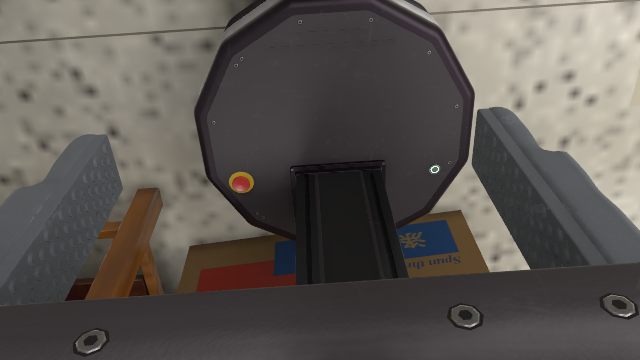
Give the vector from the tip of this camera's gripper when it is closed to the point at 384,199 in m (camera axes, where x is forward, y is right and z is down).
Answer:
(0.739, 0.118, 0.043)

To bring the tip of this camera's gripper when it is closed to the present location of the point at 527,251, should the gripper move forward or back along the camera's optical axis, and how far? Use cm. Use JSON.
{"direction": "back", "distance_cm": 3.7}

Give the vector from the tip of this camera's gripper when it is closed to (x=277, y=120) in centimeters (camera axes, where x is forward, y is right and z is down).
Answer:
(78.4, -6.9, -9.8)

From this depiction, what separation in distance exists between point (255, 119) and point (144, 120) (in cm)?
40.1

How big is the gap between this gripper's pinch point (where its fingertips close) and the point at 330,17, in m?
0.74

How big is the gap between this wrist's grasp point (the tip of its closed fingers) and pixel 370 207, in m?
0.73

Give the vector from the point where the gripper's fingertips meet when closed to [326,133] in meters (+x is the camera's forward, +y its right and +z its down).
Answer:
(0.802, 0.020, -0.076)

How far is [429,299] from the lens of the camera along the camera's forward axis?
7.4 cm

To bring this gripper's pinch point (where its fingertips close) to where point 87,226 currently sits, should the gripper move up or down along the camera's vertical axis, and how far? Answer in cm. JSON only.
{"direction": "down", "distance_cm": 2.2}

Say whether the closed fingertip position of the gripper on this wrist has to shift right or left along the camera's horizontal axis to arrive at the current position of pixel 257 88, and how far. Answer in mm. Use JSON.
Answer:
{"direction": "left", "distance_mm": 101}

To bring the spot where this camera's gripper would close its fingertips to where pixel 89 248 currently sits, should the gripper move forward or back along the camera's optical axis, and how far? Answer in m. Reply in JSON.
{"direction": "back", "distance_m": 0.024}

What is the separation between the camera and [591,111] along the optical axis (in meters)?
1.25

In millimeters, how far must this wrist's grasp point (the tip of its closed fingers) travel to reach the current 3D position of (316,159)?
830

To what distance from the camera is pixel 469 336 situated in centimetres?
6.8

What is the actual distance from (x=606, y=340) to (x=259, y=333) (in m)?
0.04

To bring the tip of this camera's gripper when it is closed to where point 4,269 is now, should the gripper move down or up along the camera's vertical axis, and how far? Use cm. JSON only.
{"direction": "down", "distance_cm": 2.7}

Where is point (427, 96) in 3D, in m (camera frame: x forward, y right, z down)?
(0.934, 0.191, -0.148)

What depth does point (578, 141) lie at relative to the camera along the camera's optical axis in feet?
4.25

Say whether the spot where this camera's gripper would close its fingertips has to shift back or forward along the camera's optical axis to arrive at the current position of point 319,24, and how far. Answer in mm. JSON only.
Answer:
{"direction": "forward", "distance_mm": 698}

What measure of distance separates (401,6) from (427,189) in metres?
0.36
